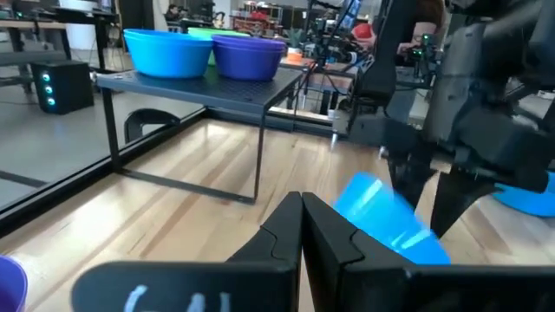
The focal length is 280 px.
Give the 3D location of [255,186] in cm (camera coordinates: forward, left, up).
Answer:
(36.8, 3.1, -3.7)

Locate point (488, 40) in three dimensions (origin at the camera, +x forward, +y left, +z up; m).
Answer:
(0.221, -0.166, 0.094)

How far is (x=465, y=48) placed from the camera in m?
0.24

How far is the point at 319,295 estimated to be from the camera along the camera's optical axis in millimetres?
78

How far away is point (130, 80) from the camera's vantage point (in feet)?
1.18

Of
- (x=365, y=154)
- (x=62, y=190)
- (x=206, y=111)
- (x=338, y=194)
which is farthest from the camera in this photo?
(x=206, y=111)

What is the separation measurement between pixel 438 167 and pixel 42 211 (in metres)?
0.43

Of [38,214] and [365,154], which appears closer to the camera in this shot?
[38,214]

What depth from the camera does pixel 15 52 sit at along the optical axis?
3170mm

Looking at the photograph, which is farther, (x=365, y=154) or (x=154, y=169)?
(x=365, y=154)

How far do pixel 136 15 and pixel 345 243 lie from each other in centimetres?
481.2

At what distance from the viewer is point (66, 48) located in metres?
3.53

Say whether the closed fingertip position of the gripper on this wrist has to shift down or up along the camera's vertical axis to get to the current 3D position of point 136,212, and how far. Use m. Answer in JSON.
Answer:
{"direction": "down", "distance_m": 0.045}

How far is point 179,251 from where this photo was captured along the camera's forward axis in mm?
286

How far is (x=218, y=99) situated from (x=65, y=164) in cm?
225.9

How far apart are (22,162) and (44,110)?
1228mm

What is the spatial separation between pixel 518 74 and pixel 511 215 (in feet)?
1.00

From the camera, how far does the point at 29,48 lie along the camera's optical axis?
3.39 meters

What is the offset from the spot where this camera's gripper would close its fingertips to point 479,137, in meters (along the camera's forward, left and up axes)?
(0.116, -0.153, 0.036)

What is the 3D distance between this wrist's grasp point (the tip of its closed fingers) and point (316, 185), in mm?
337

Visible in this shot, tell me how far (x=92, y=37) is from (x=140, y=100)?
1583 mm

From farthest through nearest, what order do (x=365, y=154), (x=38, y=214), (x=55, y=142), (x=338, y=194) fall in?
(x=55, y=142) > (x=365, y=154) > (x=338, y=194) > (x=38, y=214)

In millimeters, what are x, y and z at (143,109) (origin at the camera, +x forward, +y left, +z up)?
(535, 260, 94)

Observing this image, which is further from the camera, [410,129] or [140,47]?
[140,47]

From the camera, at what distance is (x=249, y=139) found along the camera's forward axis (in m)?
0.59

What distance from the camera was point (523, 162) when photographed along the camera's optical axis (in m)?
0.21

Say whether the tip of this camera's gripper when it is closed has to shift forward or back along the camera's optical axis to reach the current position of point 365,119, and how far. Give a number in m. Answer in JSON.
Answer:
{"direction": "forward", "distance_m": 0.146}
